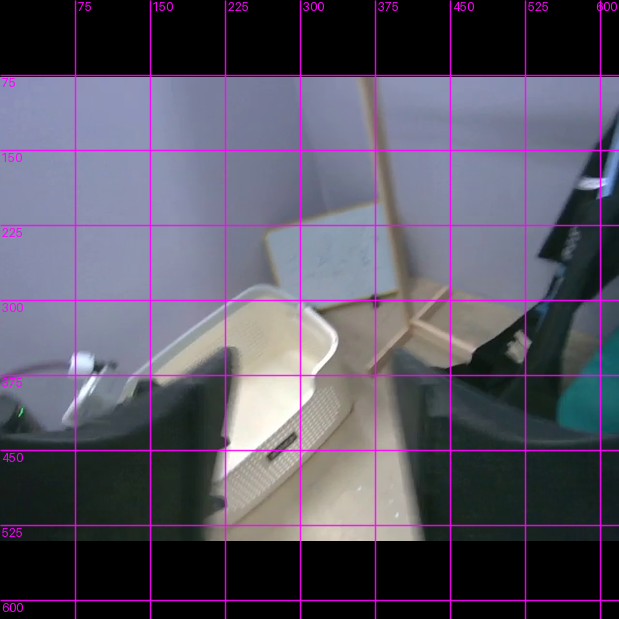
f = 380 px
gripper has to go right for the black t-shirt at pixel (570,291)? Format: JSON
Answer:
{"estimate": true}
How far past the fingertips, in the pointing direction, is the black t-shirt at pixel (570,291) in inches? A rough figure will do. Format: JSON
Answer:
{"estimate_in": 4}
